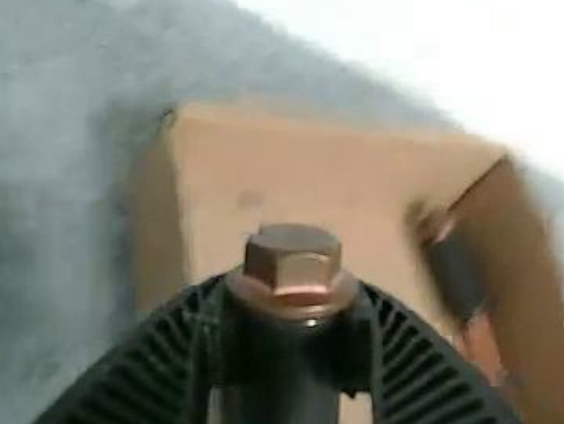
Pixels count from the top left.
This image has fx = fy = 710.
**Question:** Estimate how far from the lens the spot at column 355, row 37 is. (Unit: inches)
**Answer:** Roughly 14.2 inches.

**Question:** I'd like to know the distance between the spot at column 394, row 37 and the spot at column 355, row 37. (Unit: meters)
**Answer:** Looks like 0.020 meters.

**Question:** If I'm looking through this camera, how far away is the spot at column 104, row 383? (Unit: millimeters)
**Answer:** About 97 millimeters from the camera.

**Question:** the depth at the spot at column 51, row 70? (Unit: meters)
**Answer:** I'd estimate 0.286 meters.

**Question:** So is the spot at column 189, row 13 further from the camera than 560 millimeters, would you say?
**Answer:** no

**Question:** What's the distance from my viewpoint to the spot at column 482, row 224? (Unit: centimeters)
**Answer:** Roughly 30.6 centimeters.

